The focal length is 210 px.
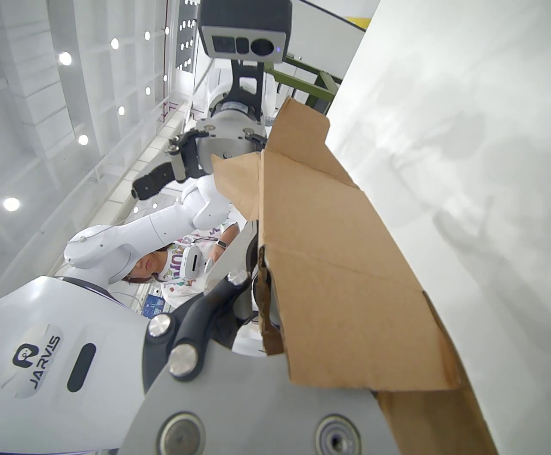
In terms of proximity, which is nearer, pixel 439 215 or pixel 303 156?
pixel 303 156

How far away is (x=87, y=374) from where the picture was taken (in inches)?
11.30

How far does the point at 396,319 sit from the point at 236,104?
0.775 ft

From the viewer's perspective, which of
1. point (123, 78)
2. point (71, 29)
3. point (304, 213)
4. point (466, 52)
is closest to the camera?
point (304, 213)

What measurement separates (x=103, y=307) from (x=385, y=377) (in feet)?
1.570

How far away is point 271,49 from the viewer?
15.0 cm

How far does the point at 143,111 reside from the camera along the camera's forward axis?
5.560 meters

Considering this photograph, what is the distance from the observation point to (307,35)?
1.157 m

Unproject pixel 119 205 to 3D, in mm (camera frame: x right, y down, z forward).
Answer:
(-3632, -208, 4807)

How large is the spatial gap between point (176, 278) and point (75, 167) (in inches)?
194.71

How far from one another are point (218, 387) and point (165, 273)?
1011mm

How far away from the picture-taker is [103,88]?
4104 mm

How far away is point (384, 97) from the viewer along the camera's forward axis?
0.318m

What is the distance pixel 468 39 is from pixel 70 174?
18.914 feet

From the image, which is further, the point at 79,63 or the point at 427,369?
the point at 79,63

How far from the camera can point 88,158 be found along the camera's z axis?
4.295m

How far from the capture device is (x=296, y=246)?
7.3cm

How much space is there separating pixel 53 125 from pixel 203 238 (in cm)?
473.0

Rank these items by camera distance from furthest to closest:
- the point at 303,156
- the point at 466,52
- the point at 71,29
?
the point at 71,29 > the point at 466,52 > the point at 303,156

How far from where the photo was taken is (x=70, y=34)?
3.135m

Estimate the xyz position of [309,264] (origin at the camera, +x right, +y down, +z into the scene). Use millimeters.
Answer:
(13, 17, 70)

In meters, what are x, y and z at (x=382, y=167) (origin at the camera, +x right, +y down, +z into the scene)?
(0.169, -0.071, 0.305)

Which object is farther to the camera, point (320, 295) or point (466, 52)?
point (466, 52)
